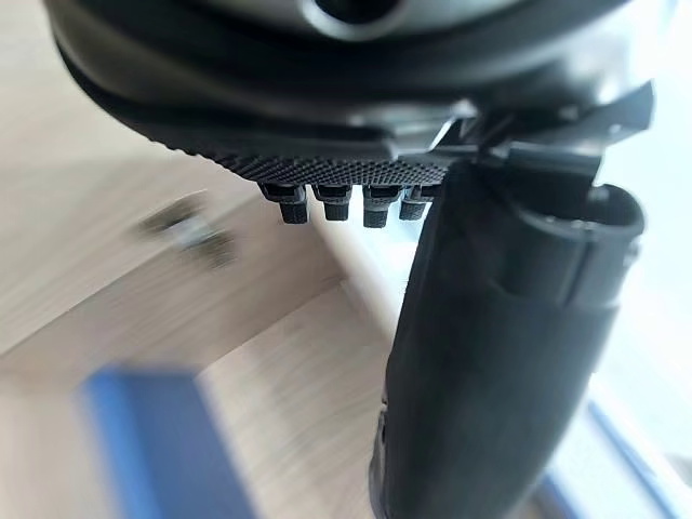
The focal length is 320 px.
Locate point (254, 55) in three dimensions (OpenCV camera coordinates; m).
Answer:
(-0.013, -0.026, 0.038)

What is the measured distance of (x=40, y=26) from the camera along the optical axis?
15.3 cm

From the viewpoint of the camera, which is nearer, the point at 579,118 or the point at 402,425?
the point at 579,118

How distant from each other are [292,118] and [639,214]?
4.9 cm

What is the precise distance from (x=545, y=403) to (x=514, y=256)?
0.025m

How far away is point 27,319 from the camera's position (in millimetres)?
248

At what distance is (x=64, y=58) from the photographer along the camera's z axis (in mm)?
47

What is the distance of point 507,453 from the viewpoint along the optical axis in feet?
0.183

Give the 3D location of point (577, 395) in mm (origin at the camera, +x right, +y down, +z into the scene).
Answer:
(34, 19, 50)

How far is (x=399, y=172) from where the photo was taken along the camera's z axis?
2.62 inches

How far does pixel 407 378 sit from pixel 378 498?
0.127ft

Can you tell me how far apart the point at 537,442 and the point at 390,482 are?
3.3 centimetres

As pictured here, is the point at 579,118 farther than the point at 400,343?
No

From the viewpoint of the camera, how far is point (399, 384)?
6.4 cm

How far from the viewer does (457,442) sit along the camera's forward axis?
0.189 ft

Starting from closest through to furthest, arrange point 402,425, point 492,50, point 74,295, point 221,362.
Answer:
point 492,50
point 402,425
point 74,295
point 221,362

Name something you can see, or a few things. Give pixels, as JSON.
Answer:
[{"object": "door hinge", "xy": [196, 231]}]

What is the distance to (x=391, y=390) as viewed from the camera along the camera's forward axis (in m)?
0.067
